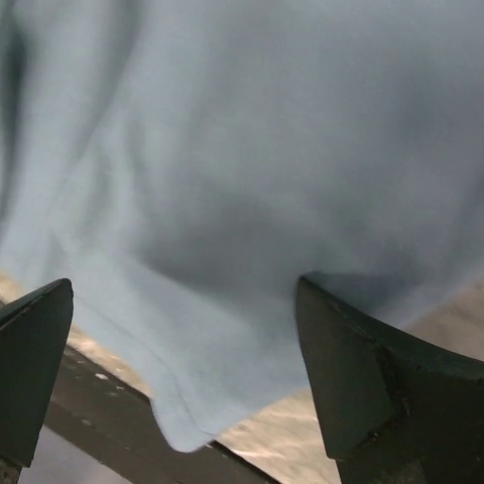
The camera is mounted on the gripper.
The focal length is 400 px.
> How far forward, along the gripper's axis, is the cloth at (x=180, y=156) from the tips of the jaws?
Roughly 3.0 cm
